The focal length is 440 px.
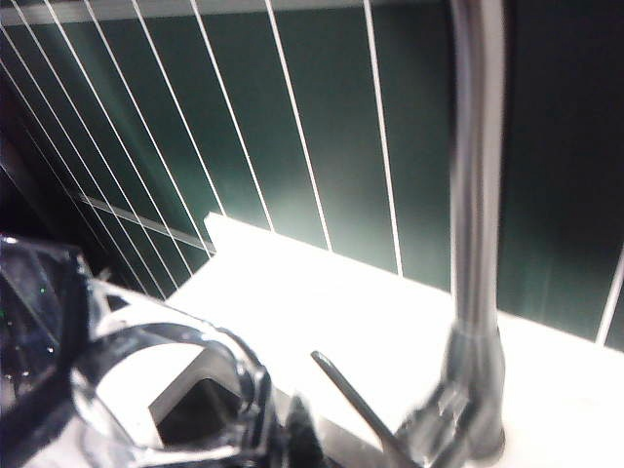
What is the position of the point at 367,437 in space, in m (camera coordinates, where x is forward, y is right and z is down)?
(0.356, 0.039, 0.163)

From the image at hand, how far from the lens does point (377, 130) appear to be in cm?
31.0

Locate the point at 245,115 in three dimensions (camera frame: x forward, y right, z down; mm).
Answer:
(387, -63, -102)

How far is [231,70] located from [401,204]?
0.175 meters

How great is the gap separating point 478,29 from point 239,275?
431mm

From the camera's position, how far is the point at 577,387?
33.5 cm

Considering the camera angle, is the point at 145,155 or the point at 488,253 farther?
the point at 145,155

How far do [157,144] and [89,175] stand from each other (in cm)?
26.1

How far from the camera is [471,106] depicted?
6.58 inches

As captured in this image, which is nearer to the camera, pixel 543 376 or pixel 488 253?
pixel 488 253

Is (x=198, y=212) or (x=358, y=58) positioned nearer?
(x=358, y=58)

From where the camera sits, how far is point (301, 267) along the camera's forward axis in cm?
48.0

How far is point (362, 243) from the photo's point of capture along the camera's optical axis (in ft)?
1.314

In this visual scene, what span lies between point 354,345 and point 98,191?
516 millimetres

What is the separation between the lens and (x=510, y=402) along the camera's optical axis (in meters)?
0.355

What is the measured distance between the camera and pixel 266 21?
0.309 metres

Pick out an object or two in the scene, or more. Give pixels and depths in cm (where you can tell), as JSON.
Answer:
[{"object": "faucet pipe", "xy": [475, 194], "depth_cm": 19.2}, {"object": "mug", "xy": [166, 390]}]

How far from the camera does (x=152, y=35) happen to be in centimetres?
39.4
